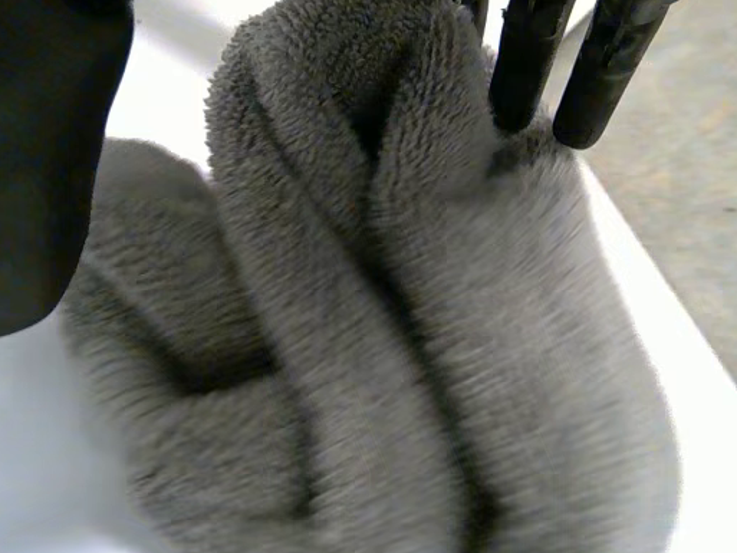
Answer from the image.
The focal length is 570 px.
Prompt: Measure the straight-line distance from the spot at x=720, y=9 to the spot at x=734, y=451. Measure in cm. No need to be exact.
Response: 52 cm

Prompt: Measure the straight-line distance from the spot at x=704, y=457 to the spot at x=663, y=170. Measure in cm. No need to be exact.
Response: 38 cm

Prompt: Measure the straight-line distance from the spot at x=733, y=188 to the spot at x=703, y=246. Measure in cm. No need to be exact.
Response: 7 cm

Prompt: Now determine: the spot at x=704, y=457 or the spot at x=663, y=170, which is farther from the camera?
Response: the spot at x=663, y=170

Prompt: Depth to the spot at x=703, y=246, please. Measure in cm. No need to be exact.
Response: 66 cm

